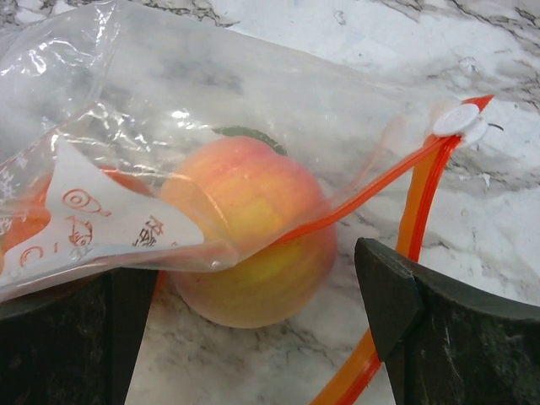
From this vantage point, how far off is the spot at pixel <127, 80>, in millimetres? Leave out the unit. 231
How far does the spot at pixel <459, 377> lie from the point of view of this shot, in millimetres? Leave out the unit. 71
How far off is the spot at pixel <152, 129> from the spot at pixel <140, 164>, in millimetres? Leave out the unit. 25
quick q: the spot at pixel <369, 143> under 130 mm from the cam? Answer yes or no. no
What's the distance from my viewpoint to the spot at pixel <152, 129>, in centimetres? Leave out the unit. 21.7
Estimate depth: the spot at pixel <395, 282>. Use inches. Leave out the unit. 4.1
